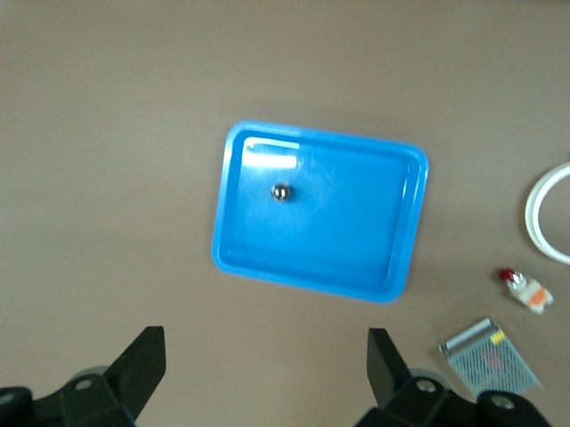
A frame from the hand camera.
Query: How much distance lies between the point at (521, 242) and the point at (330, 352), point to point (cm)? Answer in JSON.
Result: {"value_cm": 38}
Query: Find the blue tray. Give the pixel, then the depth in cm. Answer in JSON.
Result: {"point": [347, 231], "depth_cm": 60}
